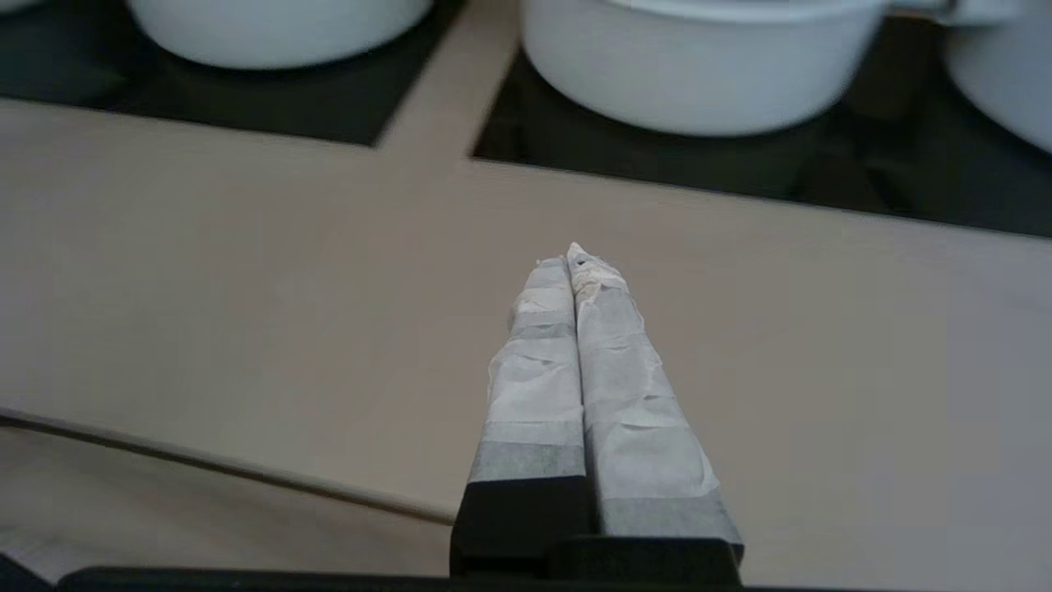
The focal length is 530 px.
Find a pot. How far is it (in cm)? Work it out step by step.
Pixel: (228, 34)
Edges: (148, 34), (398, 34)
Size in the image = 398 - 148 = 250 px
Real size ~ 23.8 cm
Depth = focal length * real size / size in the image = 530 * 23.8 / 250 = 50.5 cm
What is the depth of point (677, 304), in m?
0.330
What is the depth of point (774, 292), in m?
0.335
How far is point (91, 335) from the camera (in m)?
0.328
